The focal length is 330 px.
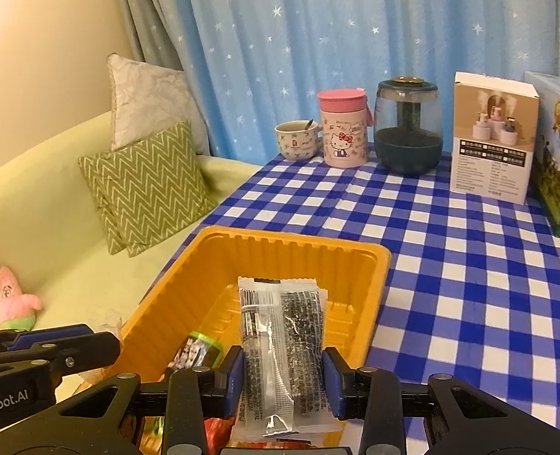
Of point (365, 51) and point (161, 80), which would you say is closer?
point (365, 51)

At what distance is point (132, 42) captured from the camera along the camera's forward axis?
1306mm

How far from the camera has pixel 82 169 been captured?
1090mm

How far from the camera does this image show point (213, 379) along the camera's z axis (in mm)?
92

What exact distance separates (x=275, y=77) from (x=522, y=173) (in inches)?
31.38

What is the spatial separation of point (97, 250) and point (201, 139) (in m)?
0.604

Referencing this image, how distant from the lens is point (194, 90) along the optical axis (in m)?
1.280

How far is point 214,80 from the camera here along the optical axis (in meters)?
1.203

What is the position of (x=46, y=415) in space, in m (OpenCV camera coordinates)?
(-0.055, 0.041, 0.055)

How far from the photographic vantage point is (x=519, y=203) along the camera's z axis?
18.05 inches

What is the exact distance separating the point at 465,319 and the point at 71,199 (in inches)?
49.60

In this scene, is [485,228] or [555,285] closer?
[555,285]

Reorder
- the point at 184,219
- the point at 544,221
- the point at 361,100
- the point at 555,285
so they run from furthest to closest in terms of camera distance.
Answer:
1. the point at 184,219
2. the point at 361,100
3. the point at 544,221
4. the point at 555,285

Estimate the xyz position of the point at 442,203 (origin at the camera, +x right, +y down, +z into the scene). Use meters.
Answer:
(0.252, -0.044, 0.489)

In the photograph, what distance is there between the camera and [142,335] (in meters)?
0.294

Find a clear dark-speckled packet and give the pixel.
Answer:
[284,345]

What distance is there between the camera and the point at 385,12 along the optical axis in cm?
68.2

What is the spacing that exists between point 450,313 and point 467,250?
11.4cm
